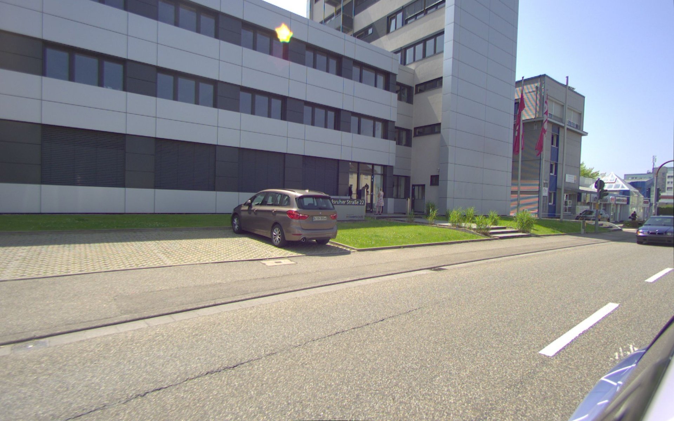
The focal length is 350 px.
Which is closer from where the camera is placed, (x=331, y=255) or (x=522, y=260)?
(x=331, y=255)

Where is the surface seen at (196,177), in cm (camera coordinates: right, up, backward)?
(-667, 136, -1711)

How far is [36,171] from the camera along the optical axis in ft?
44.1

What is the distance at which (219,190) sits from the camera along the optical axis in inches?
697

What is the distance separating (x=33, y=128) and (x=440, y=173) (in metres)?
22.8

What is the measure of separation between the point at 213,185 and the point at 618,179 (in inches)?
2365

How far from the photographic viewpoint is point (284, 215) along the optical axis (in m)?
9.70

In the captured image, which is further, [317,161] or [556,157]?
[556,157]

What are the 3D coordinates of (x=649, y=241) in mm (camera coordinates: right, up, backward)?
(15958, -1676, -17525)

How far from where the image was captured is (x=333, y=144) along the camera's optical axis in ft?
71.1

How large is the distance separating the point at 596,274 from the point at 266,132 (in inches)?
611

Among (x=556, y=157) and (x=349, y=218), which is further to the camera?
(x=556, y=157)

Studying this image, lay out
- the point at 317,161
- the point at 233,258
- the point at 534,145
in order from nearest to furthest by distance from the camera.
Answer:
1. the point at 233,258
2. the point at 317,161
3. the point at 534,145

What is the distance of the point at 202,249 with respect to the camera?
8.95 meters

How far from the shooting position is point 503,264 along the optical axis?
9087 mm

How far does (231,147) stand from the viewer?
17964 millimetres

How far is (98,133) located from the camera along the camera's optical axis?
1465 centimetres

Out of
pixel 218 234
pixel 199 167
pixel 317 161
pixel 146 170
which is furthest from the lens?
pixel 317 161

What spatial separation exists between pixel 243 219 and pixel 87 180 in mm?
7903

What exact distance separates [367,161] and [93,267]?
18.6 metres

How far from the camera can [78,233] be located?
10.3 m

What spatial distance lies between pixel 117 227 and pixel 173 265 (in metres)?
5.46

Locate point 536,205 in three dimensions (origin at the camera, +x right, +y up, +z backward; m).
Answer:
(19.91, 0.08, -33.96)
